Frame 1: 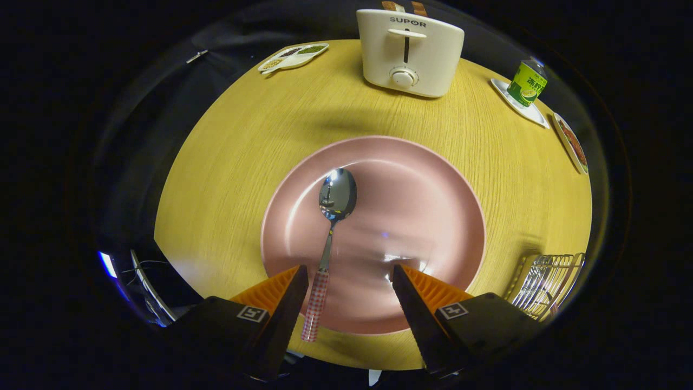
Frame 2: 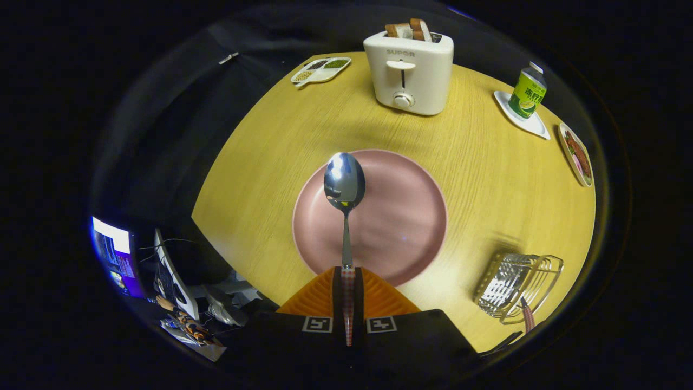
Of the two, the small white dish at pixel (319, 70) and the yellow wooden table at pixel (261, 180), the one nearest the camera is the yellow wooden table.
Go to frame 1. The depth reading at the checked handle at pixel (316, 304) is 124 millimeters.
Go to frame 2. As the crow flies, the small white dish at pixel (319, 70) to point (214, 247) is 598 millimeters.
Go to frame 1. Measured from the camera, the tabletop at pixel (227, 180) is 202 millimeters away.
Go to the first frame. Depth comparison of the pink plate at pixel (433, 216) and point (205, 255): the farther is point (205, 255).
